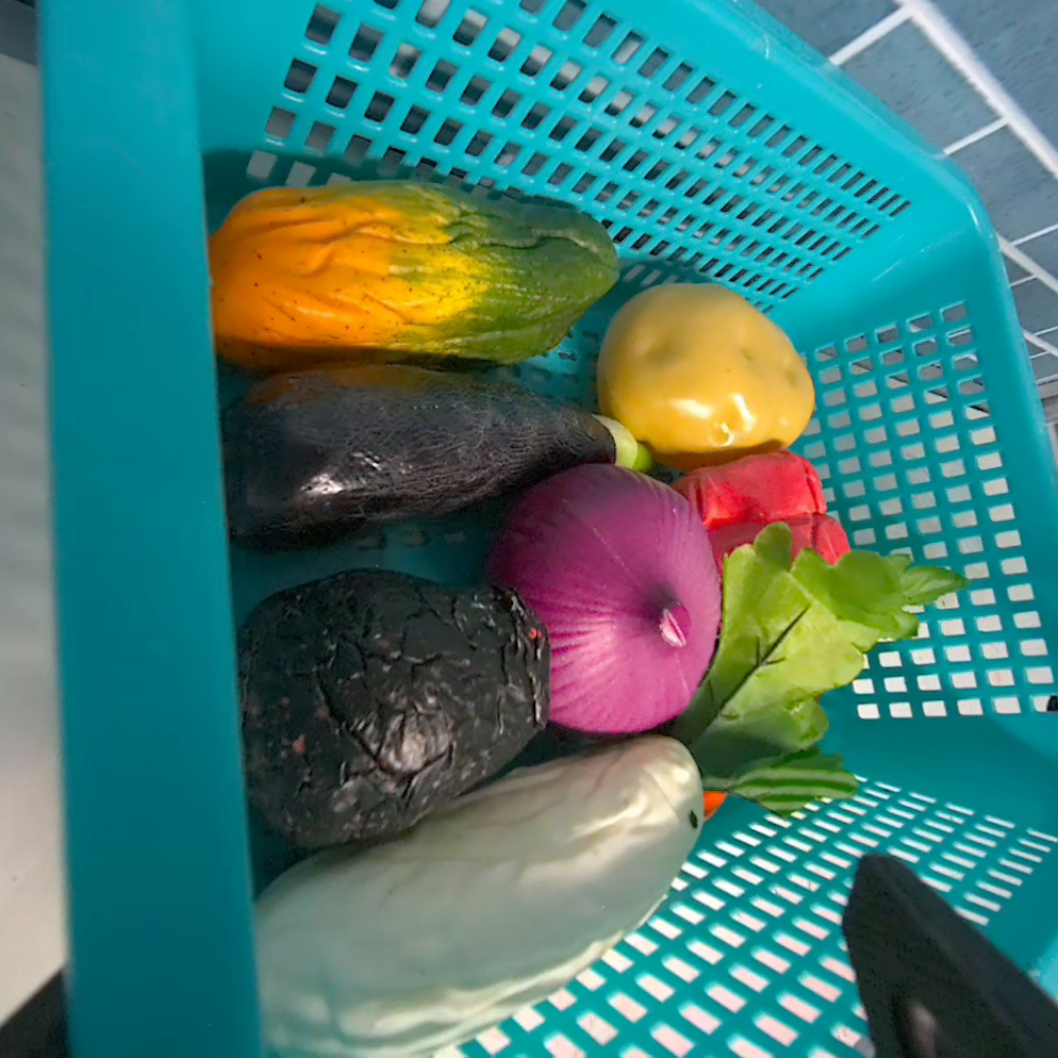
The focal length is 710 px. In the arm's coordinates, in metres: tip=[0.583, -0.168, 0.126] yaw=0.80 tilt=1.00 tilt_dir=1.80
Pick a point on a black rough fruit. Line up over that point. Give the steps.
Black rough fruit: at (384, 699)
Spot straight below the gripper: (318, 846)
Gap right in the picture ≈ 0.006 m
Gap up in the picture ≈ 0.025 m
Picture right, in the arm's axes = (cos(yaw), sin(yaw)) = (cos(0.80), sin(0.80)) = (0.697, 0.717)
Picture up, in the arm's axes = (-sin(yaw), cos(yaw)) = (-0.717, 0.697)
Move = gap right × picture right + gap up × picture up = 0.006 × (0.697, 0.717) + 0.025 × (-0.717, 0.697) = (-0.014, 0.022) m
Goal = tip + move = (0.583, -0.168) + (-0.014, 0.022) = (0.569, -0.146) m
Length of the move = √((-0.014)² + 0.022²) = 0.026 m
Lined up already (within 0.02 m)? 0.026 ≥ 0.02, so no
